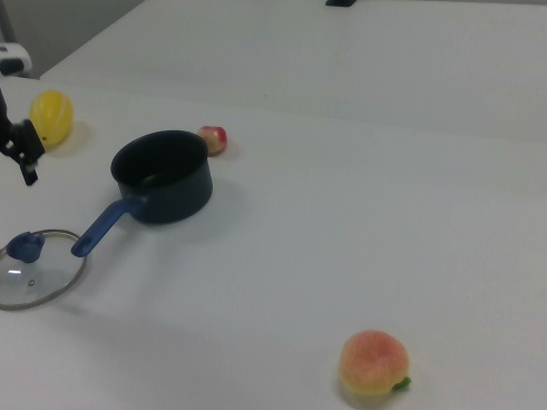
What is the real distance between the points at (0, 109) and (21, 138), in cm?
5.0
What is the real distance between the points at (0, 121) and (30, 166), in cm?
8.0
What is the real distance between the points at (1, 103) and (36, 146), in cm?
7.8
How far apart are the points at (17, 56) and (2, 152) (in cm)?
14.3
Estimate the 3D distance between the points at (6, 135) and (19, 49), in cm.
12.3
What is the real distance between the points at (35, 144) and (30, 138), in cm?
1.6
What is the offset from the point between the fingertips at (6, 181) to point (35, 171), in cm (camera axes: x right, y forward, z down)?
5.2, -2.6, -1.6
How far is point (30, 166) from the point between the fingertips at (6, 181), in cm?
6.5
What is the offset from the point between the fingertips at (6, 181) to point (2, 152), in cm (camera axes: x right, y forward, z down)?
1.5, -5.7, -4.5
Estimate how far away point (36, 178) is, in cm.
99.9
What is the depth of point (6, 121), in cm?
95.7
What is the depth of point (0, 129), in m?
0.950
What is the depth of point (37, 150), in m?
0.976
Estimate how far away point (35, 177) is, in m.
0.998
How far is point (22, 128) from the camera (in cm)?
94.6
